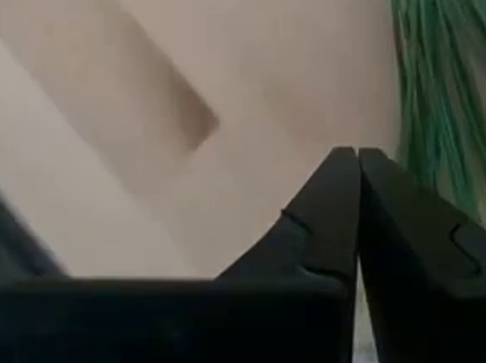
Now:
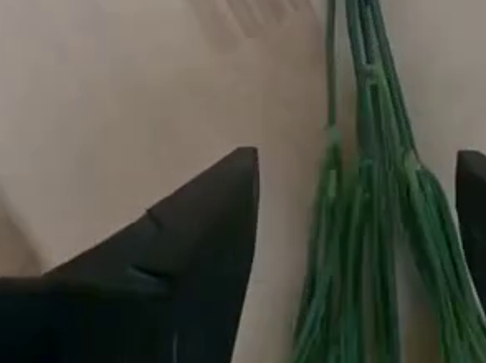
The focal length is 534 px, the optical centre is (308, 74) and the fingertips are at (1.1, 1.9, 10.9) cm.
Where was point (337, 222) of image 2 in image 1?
[412, 24]
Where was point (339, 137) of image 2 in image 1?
out of view
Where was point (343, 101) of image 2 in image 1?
out of view
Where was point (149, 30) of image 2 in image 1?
out of view
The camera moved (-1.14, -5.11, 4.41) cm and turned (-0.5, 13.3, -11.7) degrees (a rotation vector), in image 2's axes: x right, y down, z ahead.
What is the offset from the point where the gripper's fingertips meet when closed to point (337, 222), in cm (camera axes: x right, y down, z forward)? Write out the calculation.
In image 1: (412, 24)
Lens distortion: small
With the camera's turn undone = (412, 24) rotated by (0.5, -13.3, 11.7) degrees = (296, 30)
Shift in y = 30 − 222 = -192 px
Pixels from centre = 30 − 74 = -44 px
Depth = (focal length × move down − pixels from centre × move ahead) ÷ shift = (534 × (-5.11) − (-44) × 4.41) ÷ (-192) = (-2728.74 − (-194.04)) ÷ (-192) = -2534.7 ÷ (-192) = 13.2 cm
Right of the camera = (x − centre x) × depth ÷ focal length = (337 − 308) × 13.2 ÷ 534 = 0.7 cm
Down from the camera = (y − centre y) × depth ÷ focal length = (222 − 74) × 13.2 ÷ 534 = 3.7 cm
From the fingertips = (right, down, depth) − fingertips = (0.7, 3.7, 13.2) − (1.1, 1.9, 10.9) = (-0.4, 1.8, 2.3) cm
If I closed now, would that point be between the fingertips? no
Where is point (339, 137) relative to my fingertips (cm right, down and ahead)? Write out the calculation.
In image 1: out of view, so can't triangulate
Depth by eye ≈ 13.8 cm
Right of the camera = (x − centre x) × depth ÷ focal length = (339 − 308) × 13.8 ÷ 534 = 0.8 cm
Down from the camera = (y − centre y) × depth ÷ focal length = (137 − 74) × 13.8 ÷ 534 = 1.6 cm
From the fingertips = (right, down, depth) − fingertips = (0.8, 1.6, 13.8) − (1.1, 1.9, 10.9) = (-0.3, -0.3, 2.9) cm
If I closed now, would that point be between the fingertips? no
